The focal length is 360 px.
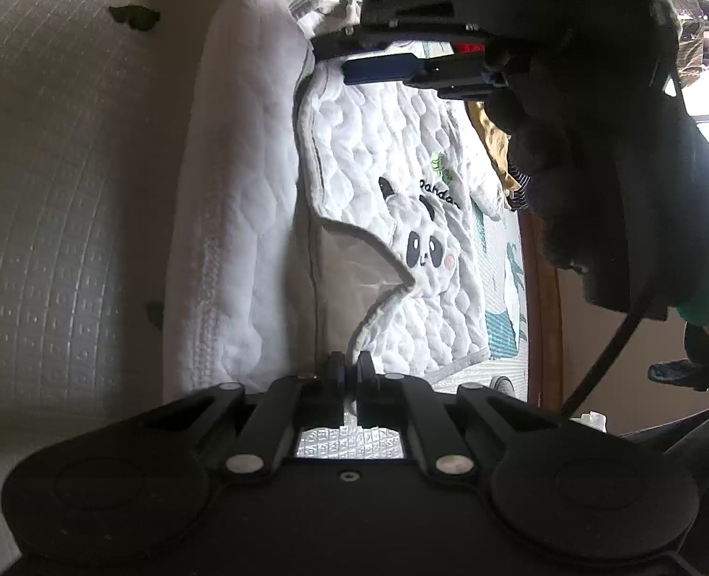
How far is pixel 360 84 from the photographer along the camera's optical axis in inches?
8.46

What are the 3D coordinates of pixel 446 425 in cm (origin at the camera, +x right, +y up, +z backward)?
(2.1, -3.1, -7.4)

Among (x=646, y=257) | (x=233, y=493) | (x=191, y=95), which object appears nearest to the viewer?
(x=233, y=493)

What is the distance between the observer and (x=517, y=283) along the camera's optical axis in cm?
79.7

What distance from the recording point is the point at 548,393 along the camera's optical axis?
1.328 metres

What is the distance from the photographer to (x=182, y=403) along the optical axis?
79 millimetres

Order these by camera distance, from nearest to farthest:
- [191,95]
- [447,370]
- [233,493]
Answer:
[233,493]
[191,95]
[447,370]

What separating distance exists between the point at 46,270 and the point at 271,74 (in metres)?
0.115

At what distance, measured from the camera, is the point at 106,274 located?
94mm

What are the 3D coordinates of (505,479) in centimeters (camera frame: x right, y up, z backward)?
(2.8, -3.6, -5.4)

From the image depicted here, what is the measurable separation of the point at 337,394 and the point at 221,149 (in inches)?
3.61

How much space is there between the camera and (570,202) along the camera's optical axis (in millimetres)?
125

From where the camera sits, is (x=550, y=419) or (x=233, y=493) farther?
(x=550, y=419)

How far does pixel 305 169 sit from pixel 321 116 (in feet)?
0.152

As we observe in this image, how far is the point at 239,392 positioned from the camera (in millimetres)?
89

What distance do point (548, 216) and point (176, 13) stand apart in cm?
19.6

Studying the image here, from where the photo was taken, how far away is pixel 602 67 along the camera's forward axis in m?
0.085

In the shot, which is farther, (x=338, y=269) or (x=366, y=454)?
(x=366, y=454)

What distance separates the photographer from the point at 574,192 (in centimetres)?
12.2

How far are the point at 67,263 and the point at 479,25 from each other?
0.174 meters

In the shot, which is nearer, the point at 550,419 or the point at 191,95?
the point at 550,419

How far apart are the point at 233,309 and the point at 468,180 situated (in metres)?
0.394

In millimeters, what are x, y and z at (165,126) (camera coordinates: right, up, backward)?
(-73, 62, -113)
